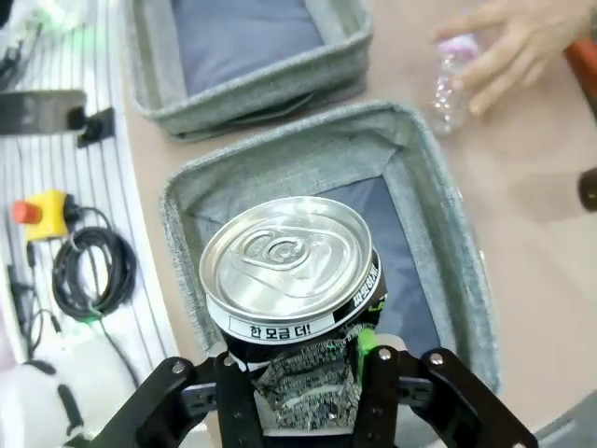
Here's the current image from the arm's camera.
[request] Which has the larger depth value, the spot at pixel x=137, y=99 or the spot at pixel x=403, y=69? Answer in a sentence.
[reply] Seen from the camera, of the spot at pixel x=137, y=99 and the spot at pixel x=403, y=69 the further one is the spot at pixel x=403, y=69.
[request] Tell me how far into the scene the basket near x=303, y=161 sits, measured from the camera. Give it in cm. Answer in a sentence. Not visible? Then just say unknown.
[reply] Measured from the camera, the basket near x=303, y=161 is 31.3 centimetres away.
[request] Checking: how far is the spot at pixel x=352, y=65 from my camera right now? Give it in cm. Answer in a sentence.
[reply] The spot at pixel x=352, y=65 has a depth from the camera of 27.2 centimetres.
